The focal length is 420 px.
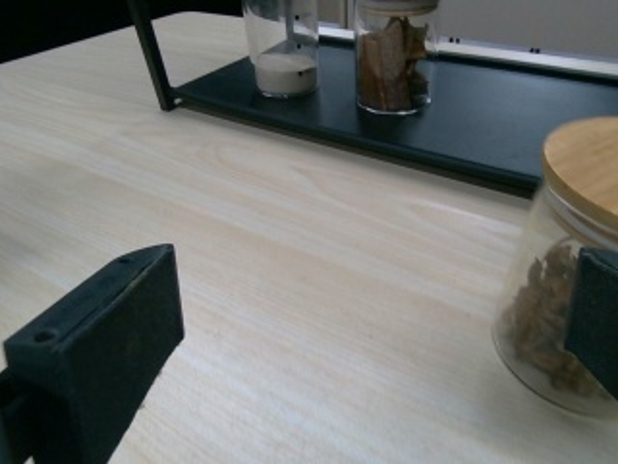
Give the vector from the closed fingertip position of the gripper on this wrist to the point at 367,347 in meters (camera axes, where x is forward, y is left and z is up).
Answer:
(0.065, -0.010, -0.042)

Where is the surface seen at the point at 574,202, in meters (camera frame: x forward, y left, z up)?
(0.112, -0.074, 0.008)

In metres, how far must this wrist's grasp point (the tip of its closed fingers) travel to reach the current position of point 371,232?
0.124

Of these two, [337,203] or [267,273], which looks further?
[337,203]

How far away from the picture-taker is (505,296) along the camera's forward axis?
0.162 meters

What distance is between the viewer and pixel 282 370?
0.171m

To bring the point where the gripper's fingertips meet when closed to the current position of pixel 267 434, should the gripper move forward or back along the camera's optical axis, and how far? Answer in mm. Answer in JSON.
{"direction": "forward", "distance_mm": 40}

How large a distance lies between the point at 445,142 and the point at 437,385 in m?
0.183

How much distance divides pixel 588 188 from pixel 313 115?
248 mm

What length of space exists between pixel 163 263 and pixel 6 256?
0.701 feet

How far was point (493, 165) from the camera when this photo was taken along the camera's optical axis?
0.829 ft

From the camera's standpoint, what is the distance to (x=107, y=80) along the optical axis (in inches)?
17.73

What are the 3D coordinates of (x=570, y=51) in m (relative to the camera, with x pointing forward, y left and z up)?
(1.386, -0.900, 0.621)

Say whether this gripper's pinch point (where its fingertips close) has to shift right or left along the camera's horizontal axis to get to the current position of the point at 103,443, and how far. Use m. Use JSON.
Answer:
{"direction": "left", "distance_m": 0.043}

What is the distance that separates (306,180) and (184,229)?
8.3 cm

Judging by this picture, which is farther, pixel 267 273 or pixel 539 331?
pixel 267 273

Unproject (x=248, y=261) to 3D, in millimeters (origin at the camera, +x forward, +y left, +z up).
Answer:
(222, 31, -16)

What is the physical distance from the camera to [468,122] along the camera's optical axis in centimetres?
30.9

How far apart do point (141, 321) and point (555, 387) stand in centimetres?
14.6

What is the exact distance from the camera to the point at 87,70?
475 mm

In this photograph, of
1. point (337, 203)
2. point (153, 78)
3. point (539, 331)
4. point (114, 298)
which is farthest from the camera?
point (153, 78)

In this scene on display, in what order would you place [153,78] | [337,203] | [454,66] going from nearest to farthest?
[337,203] < [153,78] < [454,66]

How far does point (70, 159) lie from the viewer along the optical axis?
1.045ft

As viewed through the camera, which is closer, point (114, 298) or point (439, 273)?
point (114, 298)

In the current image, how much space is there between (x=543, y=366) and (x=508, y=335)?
0.018 meters

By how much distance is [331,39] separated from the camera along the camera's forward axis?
470 millimetres

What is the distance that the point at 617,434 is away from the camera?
0.142m
